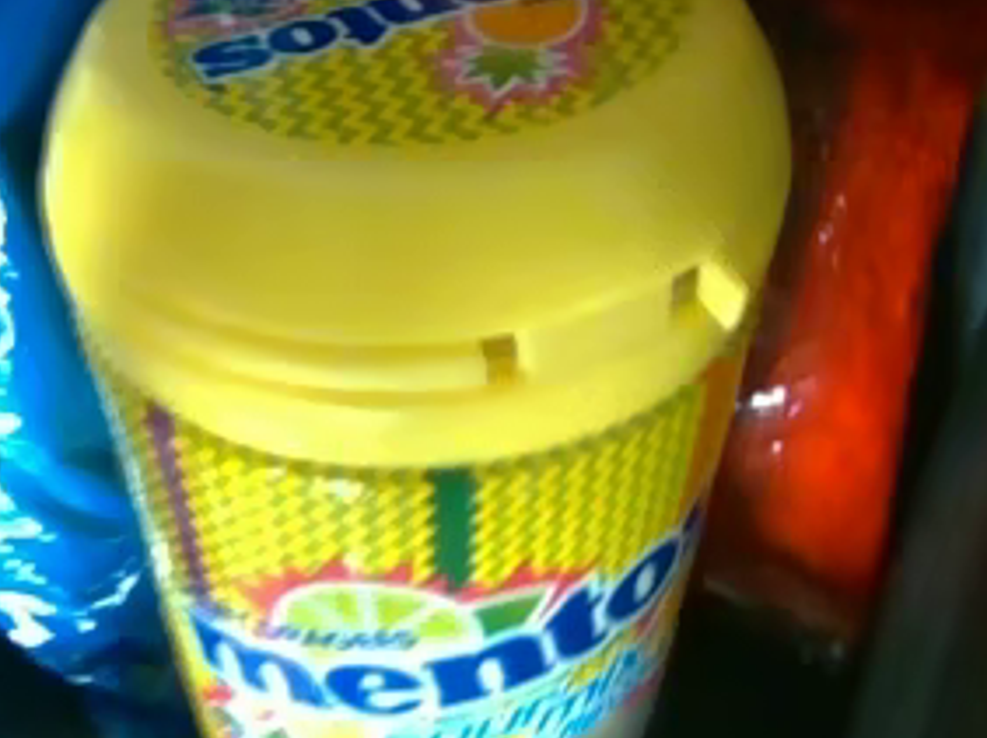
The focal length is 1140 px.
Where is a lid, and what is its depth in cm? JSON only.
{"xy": [418, 134], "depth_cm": 7.1}
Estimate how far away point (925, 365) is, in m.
0.121
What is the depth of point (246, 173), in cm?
7.1
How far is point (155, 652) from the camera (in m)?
0.140
